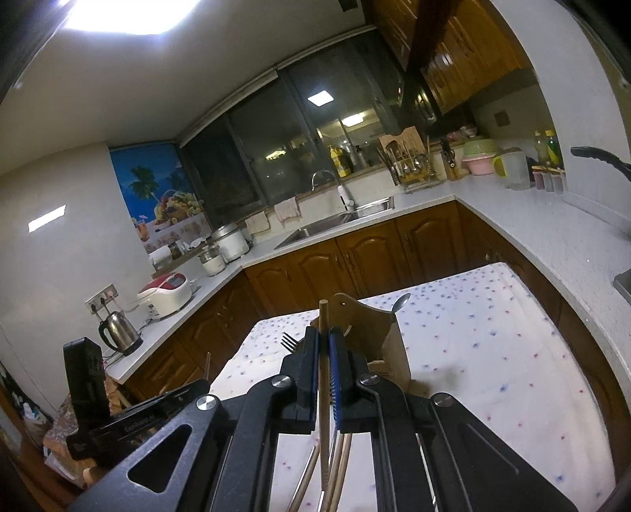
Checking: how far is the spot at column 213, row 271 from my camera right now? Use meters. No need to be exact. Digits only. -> 1.7
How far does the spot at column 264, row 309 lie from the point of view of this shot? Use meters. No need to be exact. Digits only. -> 1.7
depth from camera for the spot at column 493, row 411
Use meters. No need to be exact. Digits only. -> 0.2
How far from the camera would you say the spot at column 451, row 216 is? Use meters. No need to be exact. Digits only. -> 1.1
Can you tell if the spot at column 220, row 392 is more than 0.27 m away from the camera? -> yes
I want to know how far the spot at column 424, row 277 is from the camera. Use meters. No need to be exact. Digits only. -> 1.3
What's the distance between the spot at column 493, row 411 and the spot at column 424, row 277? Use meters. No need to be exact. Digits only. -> 1.1
